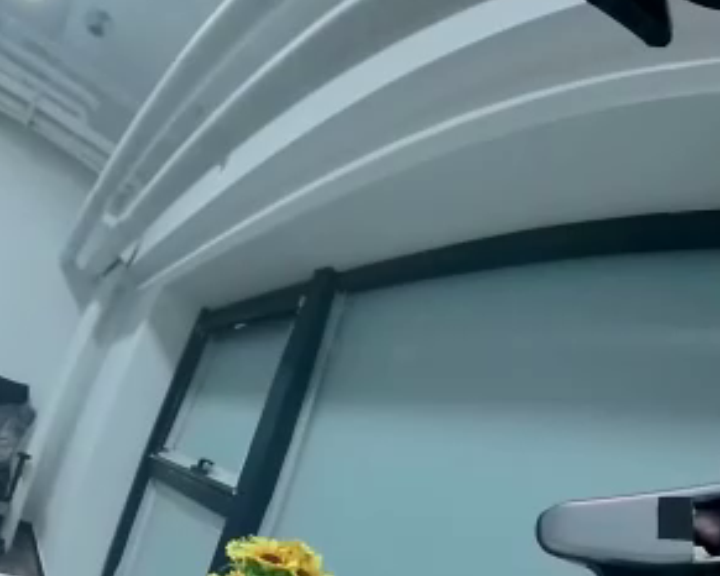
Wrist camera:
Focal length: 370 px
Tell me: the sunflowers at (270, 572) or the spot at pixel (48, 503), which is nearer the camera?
The sunflowers at (270, 572)
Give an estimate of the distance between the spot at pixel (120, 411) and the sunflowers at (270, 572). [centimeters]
154.4 centimeters
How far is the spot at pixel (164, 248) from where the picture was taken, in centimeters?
189.9 centimeters
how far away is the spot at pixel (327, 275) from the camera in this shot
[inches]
54.1 inches
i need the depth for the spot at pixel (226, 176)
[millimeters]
1537 millimeters
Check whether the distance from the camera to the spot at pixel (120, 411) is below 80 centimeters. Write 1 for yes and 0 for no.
0
